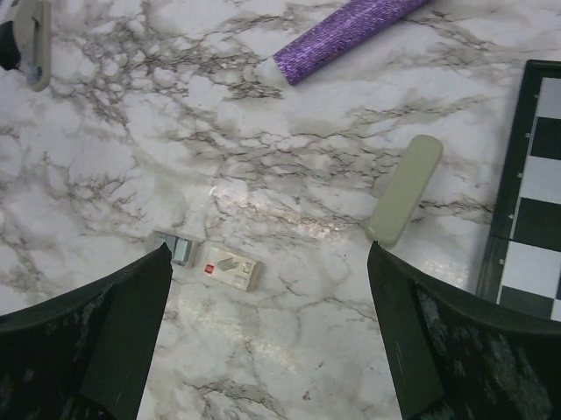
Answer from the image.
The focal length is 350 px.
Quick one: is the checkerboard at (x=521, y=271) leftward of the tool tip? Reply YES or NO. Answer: NO
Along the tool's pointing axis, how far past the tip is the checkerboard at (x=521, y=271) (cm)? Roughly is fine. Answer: Roughly 5 cm.
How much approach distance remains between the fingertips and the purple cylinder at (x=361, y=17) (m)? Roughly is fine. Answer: 0.28 m forward.
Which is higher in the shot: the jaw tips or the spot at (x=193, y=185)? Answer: The spot at (x=193, y=185) is higher in the shot.
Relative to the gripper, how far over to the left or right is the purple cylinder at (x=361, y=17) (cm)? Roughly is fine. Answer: 9 cm right or so.
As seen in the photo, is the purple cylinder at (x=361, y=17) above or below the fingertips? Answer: In the photo, the purple cylinder at (x=361, y=17) is above the fingertips.
